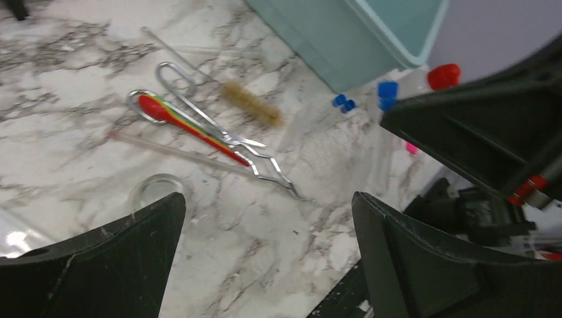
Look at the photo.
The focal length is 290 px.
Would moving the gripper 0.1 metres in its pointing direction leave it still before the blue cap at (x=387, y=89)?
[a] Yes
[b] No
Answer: [b] No
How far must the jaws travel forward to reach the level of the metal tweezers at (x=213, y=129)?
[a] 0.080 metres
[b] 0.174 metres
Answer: [b] 0.174 metres
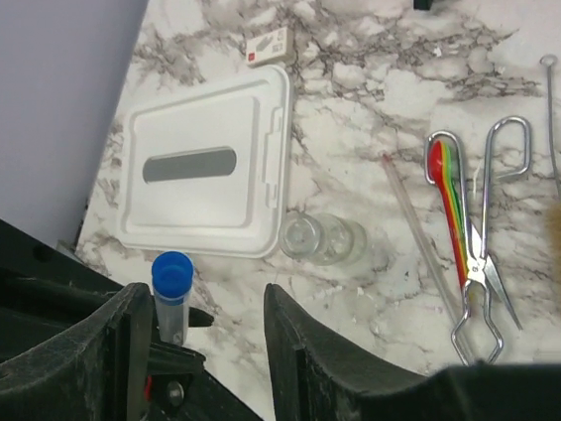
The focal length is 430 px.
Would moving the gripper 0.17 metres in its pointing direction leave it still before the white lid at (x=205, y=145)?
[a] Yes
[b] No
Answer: [a] Yes
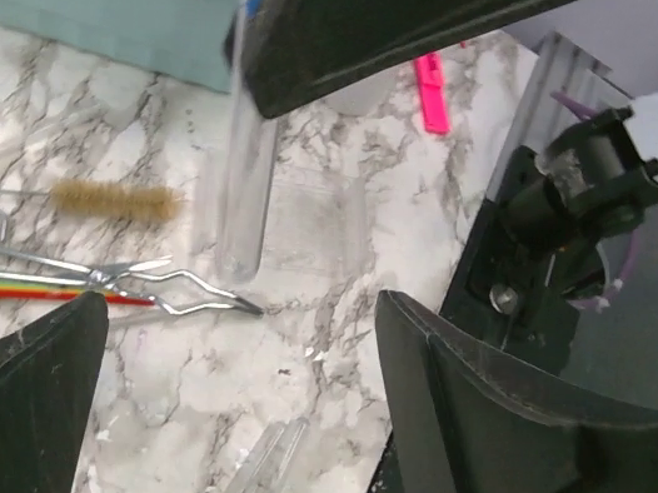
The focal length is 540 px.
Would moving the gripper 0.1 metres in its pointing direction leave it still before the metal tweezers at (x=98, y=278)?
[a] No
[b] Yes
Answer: [b] Yes
